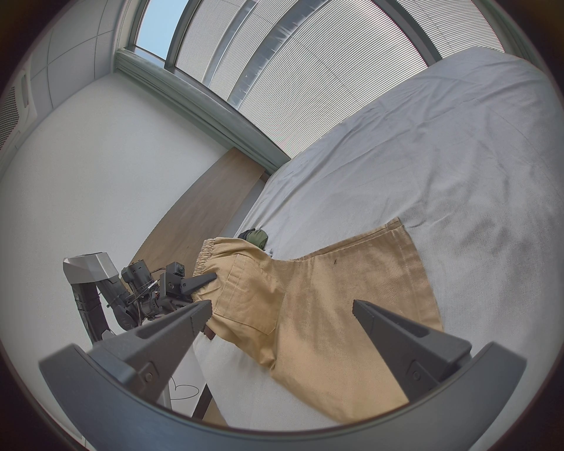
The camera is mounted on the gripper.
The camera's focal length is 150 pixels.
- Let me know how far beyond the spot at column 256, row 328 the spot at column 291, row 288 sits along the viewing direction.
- 8.3 centimetres
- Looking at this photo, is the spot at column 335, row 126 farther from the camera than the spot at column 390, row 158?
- yes
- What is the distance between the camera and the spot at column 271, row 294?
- 29.2 centimetres
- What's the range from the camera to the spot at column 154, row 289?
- 24.3 centimetres
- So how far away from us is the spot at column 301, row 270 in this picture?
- 33.0 centimetres
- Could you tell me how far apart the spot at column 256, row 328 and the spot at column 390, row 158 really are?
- 46.5 centimetres
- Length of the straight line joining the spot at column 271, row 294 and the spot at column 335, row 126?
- 107.6 centimetres
